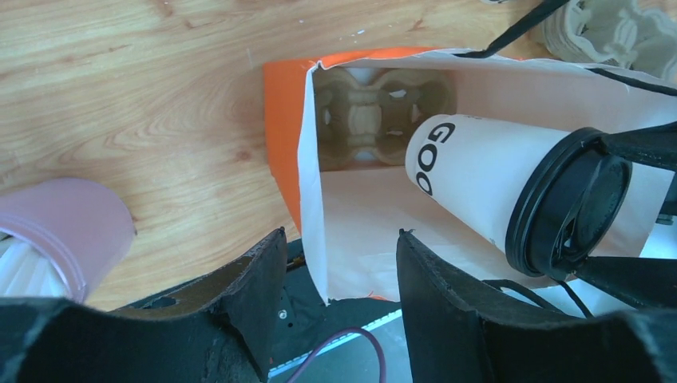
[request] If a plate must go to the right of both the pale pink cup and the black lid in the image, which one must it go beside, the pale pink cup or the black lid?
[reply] the black lid
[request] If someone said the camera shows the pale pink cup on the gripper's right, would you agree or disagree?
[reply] disagree
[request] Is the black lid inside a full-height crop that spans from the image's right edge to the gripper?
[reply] yes
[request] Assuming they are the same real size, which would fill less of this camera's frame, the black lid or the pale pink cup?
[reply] the pale pink cup
